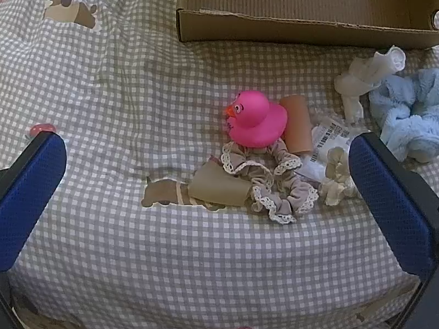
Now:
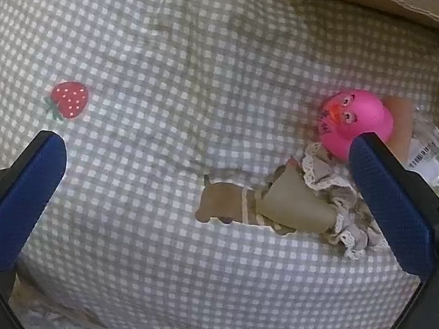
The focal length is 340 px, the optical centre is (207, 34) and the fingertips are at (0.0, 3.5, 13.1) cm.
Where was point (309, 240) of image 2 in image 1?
[238, 213]
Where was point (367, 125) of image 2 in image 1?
[253, 111]
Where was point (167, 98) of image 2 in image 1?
[112, 128]
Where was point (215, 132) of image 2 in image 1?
[146, 141]
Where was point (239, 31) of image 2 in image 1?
[153, 71]
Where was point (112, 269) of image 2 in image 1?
[84, 256]
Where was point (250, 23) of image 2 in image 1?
[160, 64]
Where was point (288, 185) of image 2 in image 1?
[210, 173]
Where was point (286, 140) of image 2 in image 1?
[205, 143]
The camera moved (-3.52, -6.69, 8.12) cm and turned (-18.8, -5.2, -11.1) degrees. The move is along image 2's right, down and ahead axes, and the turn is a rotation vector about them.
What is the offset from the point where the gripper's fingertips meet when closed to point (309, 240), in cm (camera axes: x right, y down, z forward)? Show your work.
Match in image 1: (238, 213)
Lens distortion: too large to triangulate
Depth by eye ≈ 17.0 cm
Right of the camera ≈ 6.1 cm
Down from the camera ≈ 12.4 cm
From the fingertips = (right, down, depth) − fingertips = (6.1, 12.4, 17.0) − (0.0, 3.5, 13.1) = (6.1, 8.9, 3.9) cm
Between the fingers? no
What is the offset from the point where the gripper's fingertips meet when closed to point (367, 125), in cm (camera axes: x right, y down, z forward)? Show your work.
Match in image 1: (253, 111)
Lens distortion: noticeable, but triangulation still works here
Without the rotation = (253, 111) rotated by (18.8, 5.2, 11.1) degrees = (279, 9)
Disparity in y = 9 − 125 = -116 px
Pixels from centre = 9 − 34 = -25 px
Depth = (focal length × move down − pixels from centre × move ahead) ÷ disparity = (340 × (-6.69) − (-25) × 8.12) ÷ (-116) = (-2274.6 − (-203)) ÷ (-116) = -2071.6 ÷ (-116) = 17.9 cm
Right of the camera ≈ 9.5 cm
Down from the camera ≈ 5.3 cm
From the fingertips = (right, down, depth) − fingertips = (9.5, 5.3, 17.9) − (0.0, 3.5, 13.1) = (9.5, 1.8, 4.8) cm
Between the fingers? no
